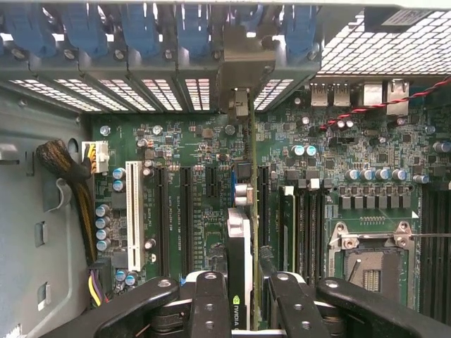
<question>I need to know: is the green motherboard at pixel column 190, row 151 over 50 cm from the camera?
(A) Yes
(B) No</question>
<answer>B</answer>
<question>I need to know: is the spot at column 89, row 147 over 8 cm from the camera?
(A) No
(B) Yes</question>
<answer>B</answer>
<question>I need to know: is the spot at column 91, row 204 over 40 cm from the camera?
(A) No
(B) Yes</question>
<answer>A</answer>
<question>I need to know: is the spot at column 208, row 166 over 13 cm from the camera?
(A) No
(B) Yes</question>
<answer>B</answer>
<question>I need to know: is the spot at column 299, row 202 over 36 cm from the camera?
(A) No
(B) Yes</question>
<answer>A</answer>
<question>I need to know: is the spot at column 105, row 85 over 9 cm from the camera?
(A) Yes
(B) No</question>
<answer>A</answer>
